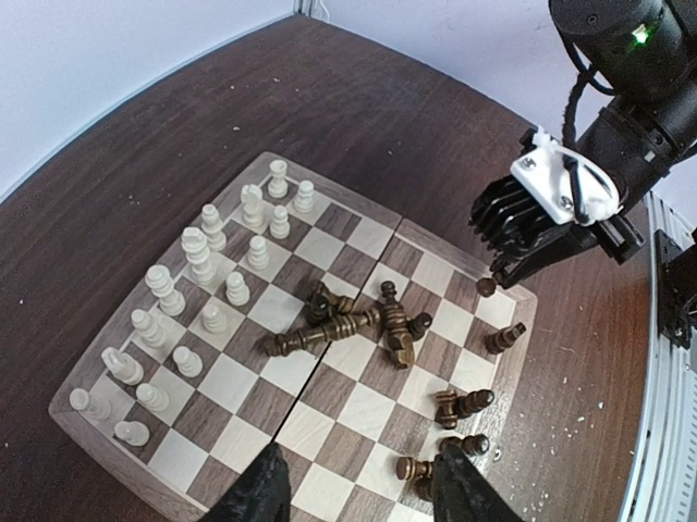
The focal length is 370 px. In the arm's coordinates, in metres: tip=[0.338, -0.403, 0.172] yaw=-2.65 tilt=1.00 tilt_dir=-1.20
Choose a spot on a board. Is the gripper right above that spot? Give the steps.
Board: pixel (234, 382)
Going straight down, the gripper lands at: (322, 469)
Error right in the picture ≈ -0.060 m
Error up in the picture ≈ 0.051 m
Picture right, in the arm's axes = (cos(yaw), sin(yaw)) = (cos(-2.65), sin(-2.65)) = (-0.882, -0.472)
Picture up, in the arm's axes = (-sin(yaw), cos(yaw)) = (0.472, -0.882)
Move = error right · picture right + error up · picture up = -0.060 · (-0.882, -0.472) + 0.051 · (0.472, -0.882) = (0.077, -0.017) m
Target = tip + move = (0.338, -0.403) + (0.077, -0.017) = (0.415, -0.420) m
Distance to move = √(0.077² + (-0.017)²) = 0.079 m
Lined up (within 0.02 m)? 0.079 ≥ 0.02, so no
